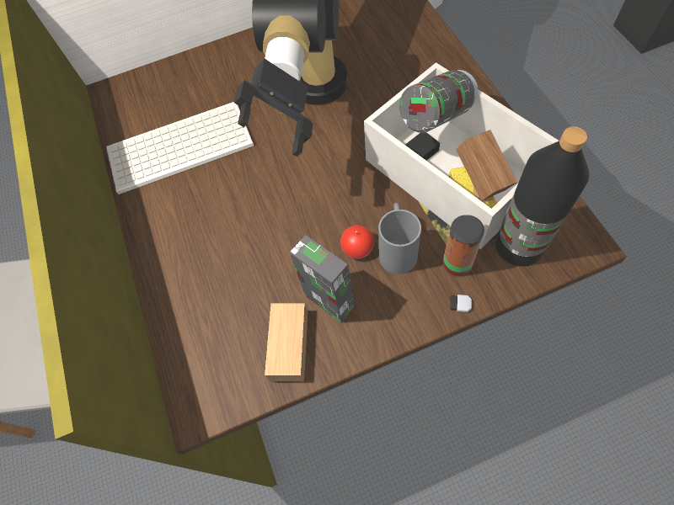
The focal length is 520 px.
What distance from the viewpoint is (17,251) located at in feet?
6.796

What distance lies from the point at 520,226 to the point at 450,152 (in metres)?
0.284

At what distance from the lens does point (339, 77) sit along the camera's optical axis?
3.720 feet

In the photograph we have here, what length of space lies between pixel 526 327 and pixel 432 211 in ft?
3.133

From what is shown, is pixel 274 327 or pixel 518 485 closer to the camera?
pixel 274 327

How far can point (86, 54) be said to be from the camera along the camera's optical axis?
1172mm

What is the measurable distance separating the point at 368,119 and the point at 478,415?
1102 mm

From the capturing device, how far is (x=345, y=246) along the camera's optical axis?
0.934 m

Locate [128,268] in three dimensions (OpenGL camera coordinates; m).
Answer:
(-0.397, -0.031, -0.981)

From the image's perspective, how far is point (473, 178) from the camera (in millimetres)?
928

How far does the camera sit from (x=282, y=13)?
0.821 meters

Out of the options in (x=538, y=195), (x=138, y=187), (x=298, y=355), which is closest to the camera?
(x=538, y=195)

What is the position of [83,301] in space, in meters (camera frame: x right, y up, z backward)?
(-0.352, -0.068, -0.715)

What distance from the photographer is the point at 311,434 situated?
1661 mm

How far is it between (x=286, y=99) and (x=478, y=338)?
48.91 inches

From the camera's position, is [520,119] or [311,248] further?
[520,119]

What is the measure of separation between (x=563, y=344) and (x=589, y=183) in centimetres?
67.3

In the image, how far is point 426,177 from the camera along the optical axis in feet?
3.037

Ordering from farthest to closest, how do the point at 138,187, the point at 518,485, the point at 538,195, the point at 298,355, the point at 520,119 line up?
the point at 518,485, the point at 138,187, the point at 520,119, the point at 298,355, the point at 538,195

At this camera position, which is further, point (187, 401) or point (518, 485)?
point (518, 485)

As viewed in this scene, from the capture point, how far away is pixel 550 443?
159.3 cm

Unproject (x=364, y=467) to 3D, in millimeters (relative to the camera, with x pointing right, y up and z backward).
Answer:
(85, -671, -1605)

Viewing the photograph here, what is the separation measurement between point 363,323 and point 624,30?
217.5 centimetres
